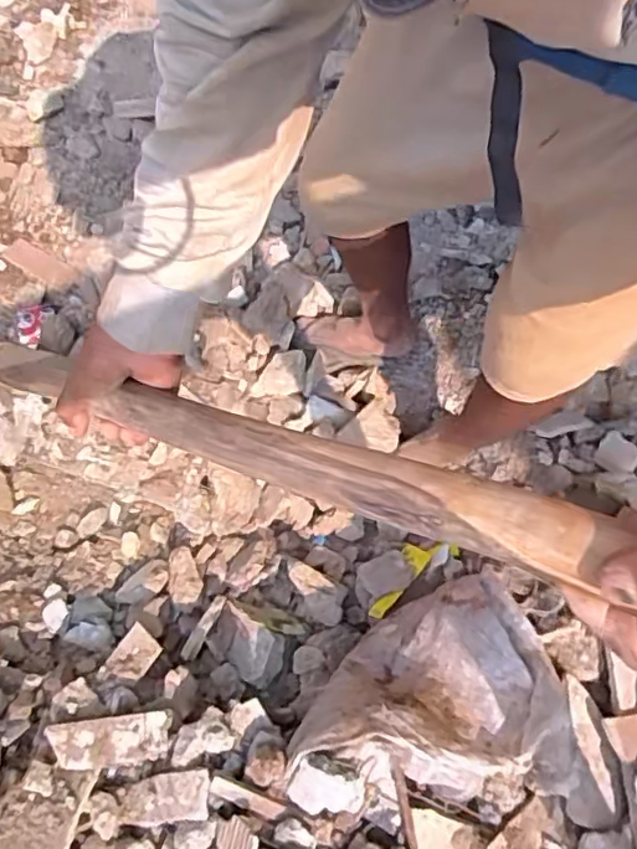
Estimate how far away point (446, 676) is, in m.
0.686
